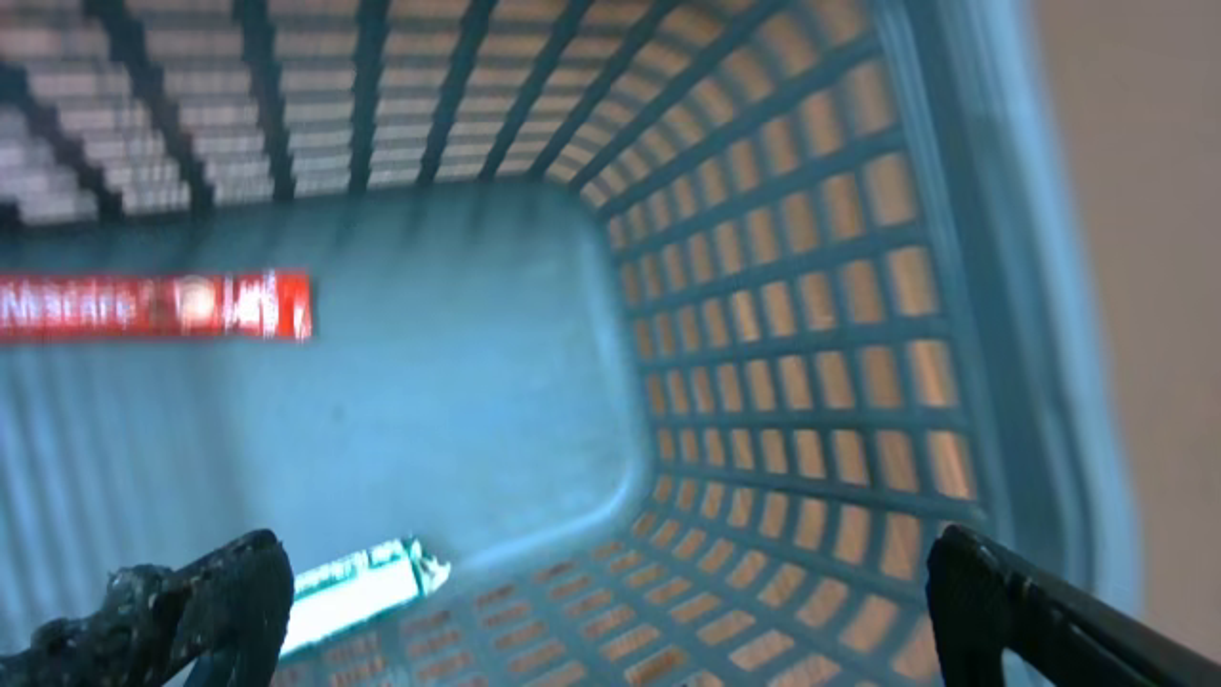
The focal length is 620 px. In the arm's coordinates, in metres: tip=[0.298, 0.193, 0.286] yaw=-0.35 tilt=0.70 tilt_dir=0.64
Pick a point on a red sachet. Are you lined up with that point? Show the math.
Red sachet: at (58, 308)
Spot straight below the gripper: (400, 454)
Offset right in the picture ≈ -0.152 m
Offset up in the picture ≈ 0.067 m
Picture right, in the arm's axes = (cos(yaw), sin(yaw)) = (cos(-0.35), sin(-0.35)) = (0.939, -0.343)
Picture up, in the arm's axes = (-sin(yaw), cos(yaw)) = (0.343, 0.939)
Move = offset right * picture right + offset up * picture up = -0.152 * (0.939, -0.343) + 0.067 * (0.343, 0.939) = (-0.120, 0.115) m
New position = tip + move = (0.298, 0.193) + (-0.120, 0.115) = (0.178, 0.308) m
Distance to move = sqrt((-0.120)^2 + 0.115^2) = 0.166 m
Lined up (within 0.02 m)? 0.166 >= 0.02, so no
